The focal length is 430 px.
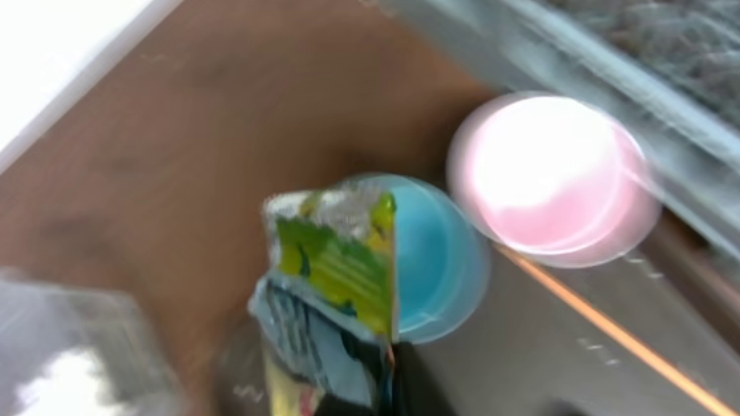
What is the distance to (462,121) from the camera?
0.31 m

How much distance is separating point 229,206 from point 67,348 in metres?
0.14

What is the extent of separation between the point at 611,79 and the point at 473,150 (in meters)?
0.07

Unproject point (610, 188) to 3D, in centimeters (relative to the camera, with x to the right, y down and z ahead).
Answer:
(11.0, -0.9, 19.2)

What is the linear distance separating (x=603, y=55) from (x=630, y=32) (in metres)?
0.12

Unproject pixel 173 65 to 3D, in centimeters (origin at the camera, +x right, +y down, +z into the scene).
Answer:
(-17.7, -12.8, 39.4)

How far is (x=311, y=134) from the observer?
33.9 cm

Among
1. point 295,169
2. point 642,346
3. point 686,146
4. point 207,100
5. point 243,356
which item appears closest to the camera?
point 686,146

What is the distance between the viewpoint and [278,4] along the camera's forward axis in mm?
377

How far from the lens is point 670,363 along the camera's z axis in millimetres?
239

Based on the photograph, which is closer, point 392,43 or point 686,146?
point 686,146

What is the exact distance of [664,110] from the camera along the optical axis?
0.18 m

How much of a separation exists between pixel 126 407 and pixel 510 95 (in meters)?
0.31

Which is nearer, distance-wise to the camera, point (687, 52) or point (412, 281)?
point (412, 281)

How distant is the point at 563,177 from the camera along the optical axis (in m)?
0.20

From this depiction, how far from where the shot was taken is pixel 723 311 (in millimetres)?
230

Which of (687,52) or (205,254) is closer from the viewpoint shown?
(687,52)

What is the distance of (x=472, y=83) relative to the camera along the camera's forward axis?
0.31m

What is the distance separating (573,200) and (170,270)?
299mm

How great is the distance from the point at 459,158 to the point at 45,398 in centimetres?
30.1

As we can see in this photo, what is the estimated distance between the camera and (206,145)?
14.35 inches

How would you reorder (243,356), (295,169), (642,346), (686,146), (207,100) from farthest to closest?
(207,100) → (295,169) → (243,356) → (642,346) → (686,146)

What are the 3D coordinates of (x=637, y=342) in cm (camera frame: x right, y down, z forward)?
(15.6, 7.8, 24.5)
